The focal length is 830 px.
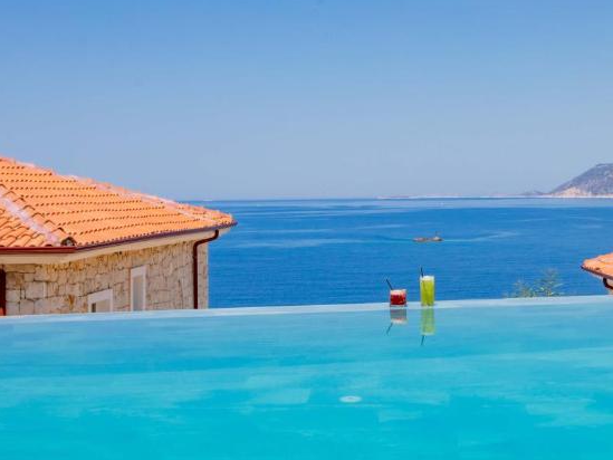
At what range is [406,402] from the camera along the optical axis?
19.6 feet

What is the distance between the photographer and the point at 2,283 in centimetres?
1181

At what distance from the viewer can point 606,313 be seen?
857cm

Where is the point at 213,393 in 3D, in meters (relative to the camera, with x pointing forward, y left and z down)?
(6.41, 0.68, 1.22)

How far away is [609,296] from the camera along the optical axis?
9460 mm

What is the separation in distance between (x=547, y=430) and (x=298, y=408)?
1740 mm

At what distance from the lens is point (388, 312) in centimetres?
860

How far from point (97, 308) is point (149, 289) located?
1.96m

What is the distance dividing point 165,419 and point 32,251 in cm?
611

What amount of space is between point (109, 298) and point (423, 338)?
271 inches

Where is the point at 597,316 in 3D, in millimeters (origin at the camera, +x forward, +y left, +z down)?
(8450, -3060, 918)

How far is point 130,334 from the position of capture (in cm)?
839

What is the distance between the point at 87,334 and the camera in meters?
8.42

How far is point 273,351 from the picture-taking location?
7.62 meters

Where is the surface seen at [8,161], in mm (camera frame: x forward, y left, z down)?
(16491, 5623, -1332)

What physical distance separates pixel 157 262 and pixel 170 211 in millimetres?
1939

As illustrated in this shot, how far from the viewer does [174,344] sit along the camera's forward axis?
26.1 ft
